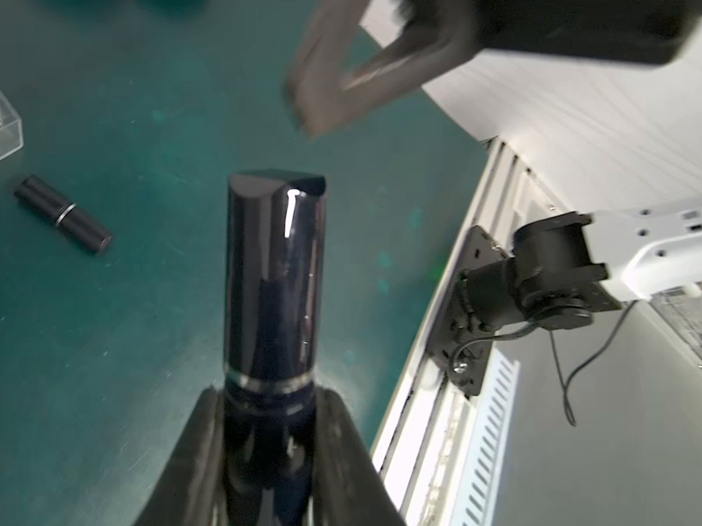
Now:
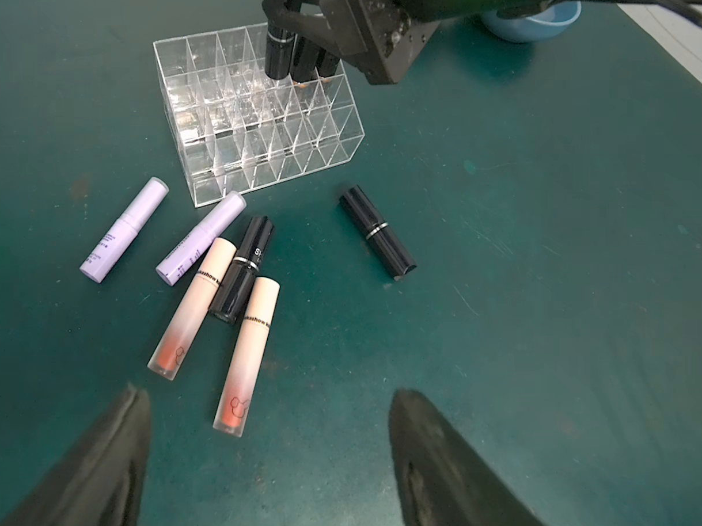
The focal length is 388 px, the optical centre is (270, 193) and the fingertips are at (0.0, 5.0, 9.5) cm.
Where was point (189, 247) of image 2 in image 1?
out of view
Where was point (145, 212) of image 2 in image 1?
out of view
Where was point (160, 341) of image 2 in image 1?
out of view
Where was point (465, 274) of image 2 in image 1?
[168, 221]
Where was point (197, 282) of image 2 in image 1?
out of view
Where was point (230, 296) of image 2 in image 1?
out of view
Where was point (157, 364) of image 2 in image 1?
out of view
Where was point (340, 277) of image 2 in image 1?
[36, 278]
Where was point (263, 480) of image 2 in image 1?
out of view
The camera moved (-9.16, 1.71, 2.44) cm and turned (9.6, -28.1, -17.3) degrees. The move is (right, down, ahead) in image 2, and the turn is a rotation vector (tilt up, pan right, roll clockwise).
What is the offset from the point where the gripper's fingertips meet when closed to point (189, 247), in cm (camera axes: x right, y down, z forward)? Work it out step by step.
Match in image 1: out of view, so can't triangulate
Depth by eye ≈ 27.7 cm
Right of the camera ≈ -5.8 cm
Down from the camera ≈ 3.6 cm
Offset = (right, down, depth) - fingertips = (-5.8, 3.6, 27.7) - (0.0, 5.0, 9.5) = (-5.8, -1.4, 18.2) cm
If I closed now, would that point be between the fingertips? no
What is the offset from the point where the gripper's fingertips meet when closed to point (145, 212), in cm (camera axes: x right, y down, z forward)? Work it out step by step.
Match in image 1: out of view, so can't triangulate
Depth by eye ≈ 28.7 cm
Right of the camera = (x - centre x) * depth / focal length = (145 - 270) * 28.7 / 388 = -9.2 cm
Down from the camera = (y - centre y) * depth / focal length = (212 - 193) * 28.7 / 388 = 1.4 cm
Offset = (right, down, depth) - fingertips = (-9.2, 1.4, 28.7) - (0.0, 5.0, 9.5) = (-9.2, -3.6, 19.2) cm
If I closed now, would that point be between the fingertips? no
